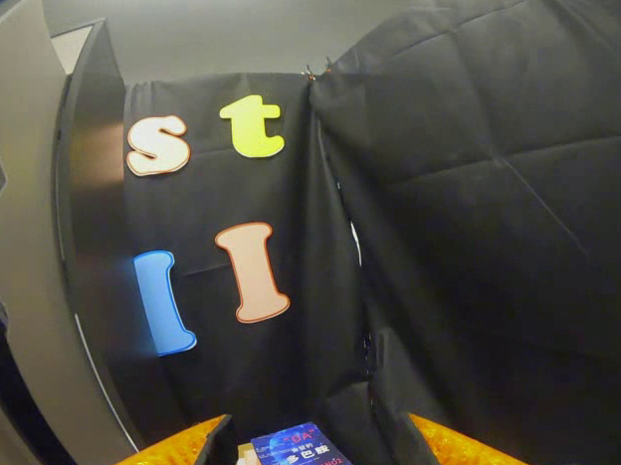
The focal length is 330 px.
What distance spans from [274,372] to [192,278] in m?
0.405

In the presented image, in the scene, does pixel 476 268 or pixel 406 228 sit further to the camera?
pixel 406 228

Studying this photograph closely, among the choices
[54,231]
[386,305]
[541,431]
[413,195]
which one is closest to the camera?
[54,231]

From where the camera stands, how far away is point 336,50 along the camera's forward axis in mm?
1172

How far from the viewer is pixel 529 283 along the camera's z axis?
0.451 m

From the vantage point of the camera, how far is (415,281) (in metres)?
0.741

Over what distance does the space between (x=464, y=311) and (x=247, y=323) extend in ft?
1.932

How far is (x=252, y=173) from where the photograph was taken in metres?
0.980

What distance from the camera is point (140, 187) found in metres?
0.810

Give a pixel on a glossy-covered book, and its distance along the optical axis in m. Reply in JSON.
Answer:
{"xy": [306, 464], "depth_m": 0.474}

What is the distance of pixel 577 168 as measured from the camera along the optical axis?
0.359m

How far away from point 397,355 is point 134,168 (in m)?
0.973

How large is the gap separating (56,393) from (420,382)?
0.854 metres

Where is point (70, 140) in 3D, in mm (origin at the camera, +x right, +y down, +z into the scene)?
(-272, -136, 278)

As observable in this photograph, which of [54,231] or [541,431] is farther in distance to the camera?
[541,431]

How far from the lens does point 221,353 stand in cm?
82.2

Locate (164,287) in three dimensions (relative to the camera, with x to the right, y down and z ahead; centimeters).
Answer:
(-37.7, 14.8, 75.2)

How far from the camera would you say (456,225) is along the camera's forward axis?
1.961 feet
